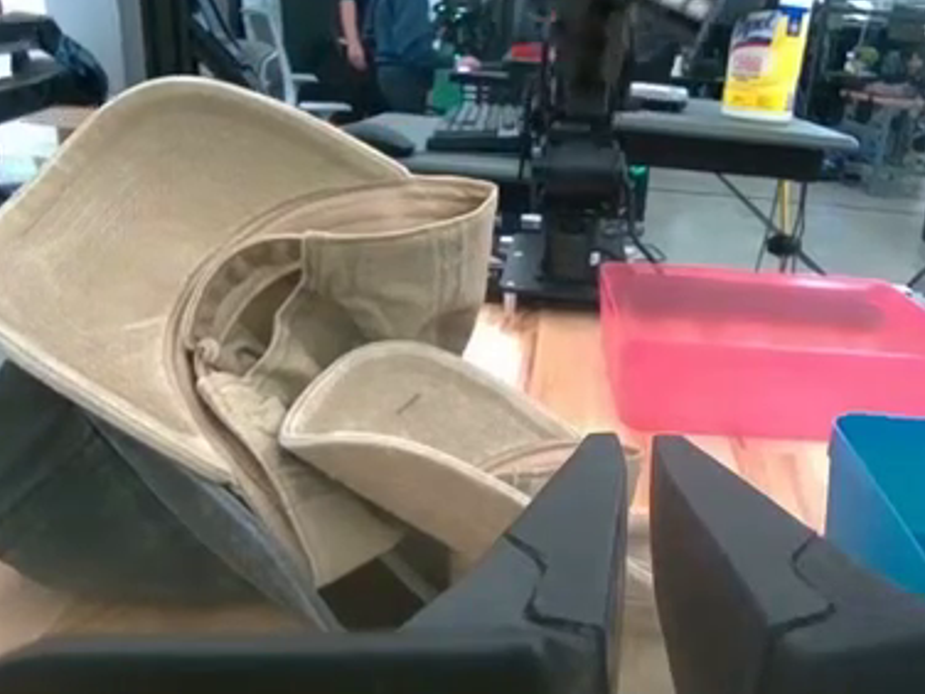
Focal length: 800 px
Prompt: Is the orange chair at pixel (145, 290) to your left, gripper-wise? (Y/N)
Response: not in the image

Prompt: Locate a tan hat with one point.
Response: (252, 328)

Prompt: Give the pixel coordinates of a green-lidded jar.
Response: no green-lidded jar visible

